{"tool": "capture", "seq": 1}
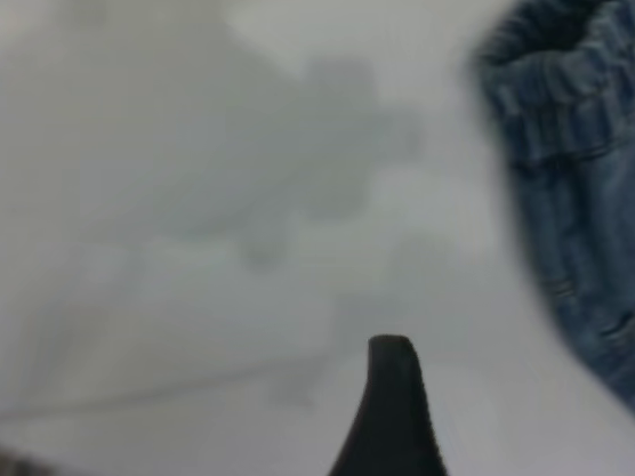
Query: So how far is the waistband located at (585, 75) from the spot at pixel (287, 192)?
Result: about 109mm
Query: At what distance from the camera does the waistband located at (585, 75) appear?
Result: about 239mm
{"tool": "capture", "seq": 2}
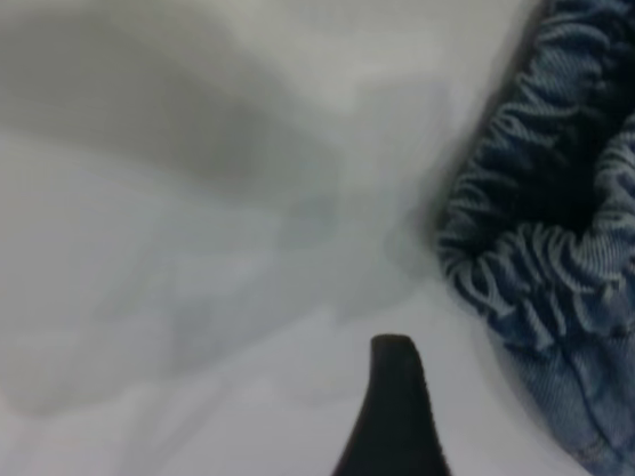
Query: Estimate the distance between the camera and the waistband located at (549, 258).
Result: about 150mm
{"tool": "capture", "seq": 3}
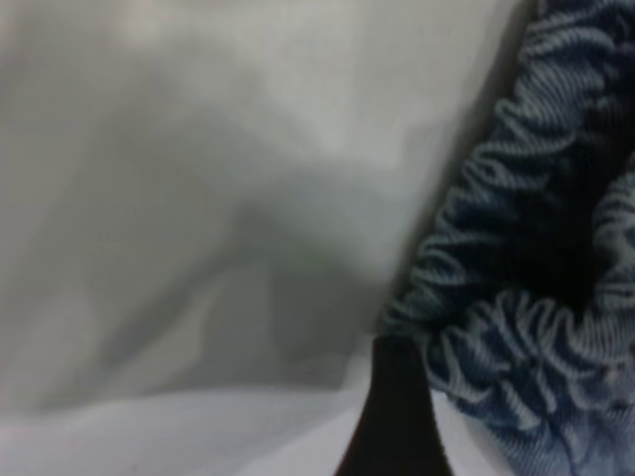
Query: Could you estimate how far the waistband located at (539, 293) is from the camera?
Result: about 127mm
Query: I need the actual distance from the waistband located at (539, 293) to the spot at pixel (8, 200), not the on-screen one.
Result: about 90mm
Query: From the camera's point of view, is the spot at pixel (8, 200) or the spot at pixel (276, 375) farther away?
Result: the spot at pixel (276, 375)
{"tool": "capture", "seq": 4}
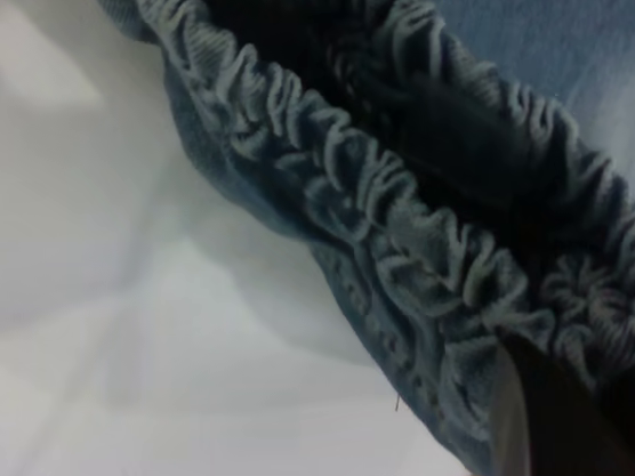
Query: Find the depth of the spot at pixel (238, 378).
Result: about 255mm
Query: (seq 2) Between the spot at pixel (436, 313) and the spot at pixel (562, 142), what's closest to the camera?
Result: the spot at pixel (562, 142)
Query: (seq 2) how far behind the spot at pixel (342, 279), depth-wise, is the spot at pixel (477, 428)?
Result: about 50mm
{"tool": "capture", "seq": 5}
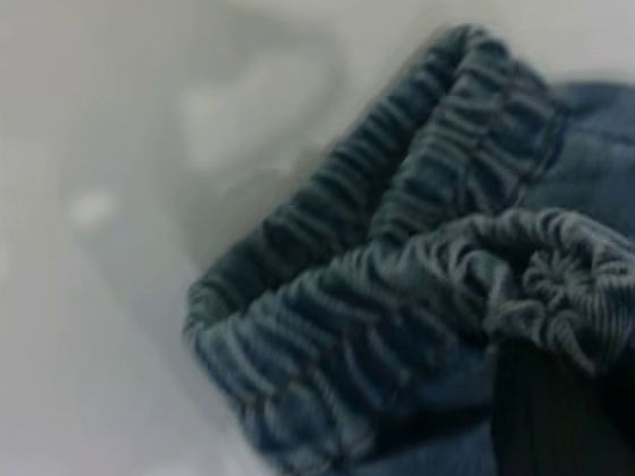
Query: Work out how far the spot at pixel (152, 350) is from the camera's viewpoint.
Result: about 193mm
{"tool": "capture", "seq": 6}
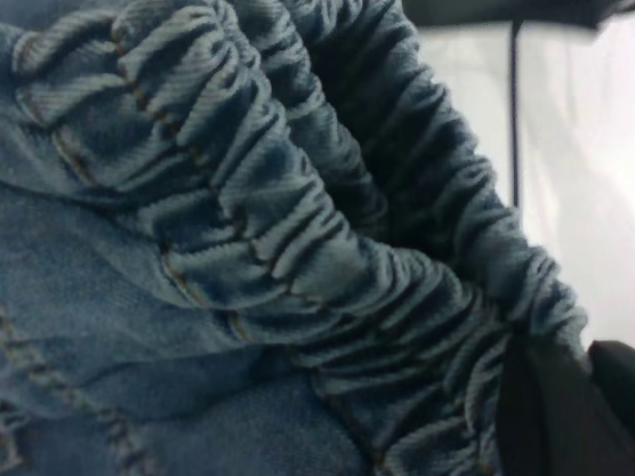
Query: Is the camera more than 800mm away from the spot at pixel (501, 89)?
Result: nope
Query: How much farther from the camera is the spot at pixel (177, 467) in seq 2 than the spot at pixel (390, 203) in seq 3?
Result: 49mm
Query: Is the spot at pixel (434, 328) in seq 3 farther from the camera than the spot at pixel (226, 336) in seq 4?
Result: nope
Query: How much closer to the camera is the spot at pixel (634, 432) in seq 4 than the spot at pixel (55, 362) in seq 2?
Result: 37mm
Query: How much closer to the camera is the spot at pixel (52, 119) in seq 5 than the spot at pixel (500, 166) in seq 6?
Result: 294mm
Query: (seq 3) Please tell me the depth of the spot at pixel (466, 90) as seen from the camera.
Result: about 113mm
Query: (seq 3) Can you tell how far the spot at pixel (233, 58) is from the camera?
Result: about 87mm
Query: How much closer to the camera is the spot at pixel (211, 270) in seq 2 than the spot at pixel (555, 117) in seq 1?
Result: 105mm
